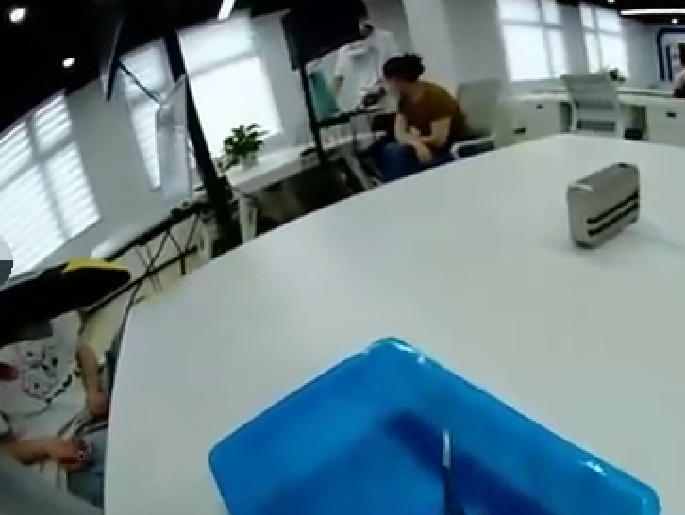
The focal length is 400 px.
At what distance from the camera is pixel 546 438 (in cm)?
12.2

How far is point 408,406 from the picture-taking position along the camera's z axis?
0.692ft

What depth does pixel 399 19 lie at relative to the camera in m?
4.12

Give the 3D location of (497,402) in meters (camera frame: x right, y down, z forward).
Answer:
(0.062, 0.059, 0.146)

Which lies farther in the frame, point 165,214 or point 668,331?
point 165,214

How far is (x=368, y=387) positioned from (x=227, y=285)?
0.39 meters

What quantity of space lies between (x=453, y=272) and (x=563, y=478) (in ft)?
0.90

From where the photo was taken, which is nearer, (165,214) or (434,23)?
(165,214)

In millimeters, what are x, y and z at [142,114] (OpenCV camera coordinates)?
(-2129, -1516, 3570)

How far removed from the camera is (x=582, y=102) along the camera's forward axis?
226.6 centimetres

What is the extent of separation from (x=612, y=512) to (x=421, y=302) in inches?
10.15

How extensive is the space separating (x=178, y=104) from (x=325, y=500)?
0.77 m

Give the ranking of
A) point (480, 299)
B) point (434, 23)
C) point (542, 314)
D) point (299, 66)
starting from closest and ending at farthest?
point (542, 314)
point (480, 299)
point (299, 66)
point (434, 23)

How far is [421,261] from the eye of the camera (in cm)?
42.4

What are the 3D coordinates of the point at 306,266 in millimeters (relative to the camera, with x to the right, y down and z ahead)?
(-46, 11, 514)

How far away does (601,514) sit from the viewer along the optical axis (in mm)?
96

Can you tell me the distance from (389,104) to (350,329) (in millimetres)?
2113

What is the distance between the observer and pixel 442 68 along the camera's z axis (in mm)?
3405

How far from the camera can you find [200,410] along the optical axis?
0.30 m

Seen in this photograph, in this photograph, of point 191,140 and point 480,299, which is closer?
point 480,299

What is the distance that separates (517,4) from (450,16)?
2.01m

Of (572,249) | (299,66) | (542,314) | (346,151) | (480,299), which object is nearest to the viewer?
(542,314)

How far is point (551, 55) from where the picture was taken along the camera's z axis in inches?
177.97
